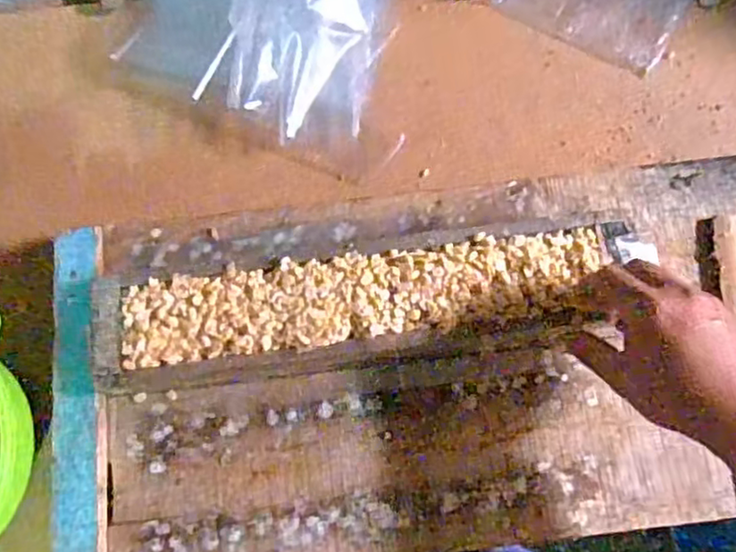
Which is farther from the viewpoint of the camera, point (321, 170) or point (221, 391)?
point (321, 170)

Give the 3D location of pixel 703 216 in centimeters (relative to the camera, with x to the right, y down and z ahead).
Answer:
(28.6, -5.1, 54.9)

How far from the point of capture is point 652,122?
0.60 m

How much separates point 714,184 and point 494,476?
0.31 meters

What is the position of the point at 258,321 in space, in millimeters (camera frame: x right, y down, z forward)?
(-83, 34, 485)

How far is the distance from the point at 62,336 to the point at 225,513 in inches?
7.34

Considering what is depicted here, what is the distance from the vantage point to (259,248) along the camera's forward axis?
535 mm

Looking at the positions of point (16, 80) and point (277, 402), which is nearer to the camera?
point (277, 402)

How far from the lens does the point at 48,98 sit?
587mm

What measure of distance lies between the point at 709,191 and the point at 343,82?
333 mm

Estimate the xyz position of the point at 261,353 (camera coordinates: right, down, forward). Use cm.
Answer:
(-8.0, 5.8, 48.4)

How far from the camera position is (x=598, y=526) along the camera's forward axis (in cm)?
48.8

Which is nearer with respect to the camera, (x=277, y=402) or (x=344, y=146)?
(x=277, y=402)

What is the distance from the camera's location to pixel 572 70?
61.6 centimetres

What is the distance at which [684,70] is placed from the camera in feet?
2.02

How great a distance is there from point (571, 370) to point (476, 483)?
11.6 cm

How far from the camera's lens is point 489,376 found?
50.0 centimetres

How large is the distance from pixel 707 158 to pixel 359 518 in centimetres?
43.7

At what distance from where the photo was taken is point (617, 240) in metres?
0.51

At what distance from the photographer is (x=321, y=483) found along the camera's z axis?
49.4 cm

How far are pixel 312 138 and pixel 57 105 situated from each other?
240mm
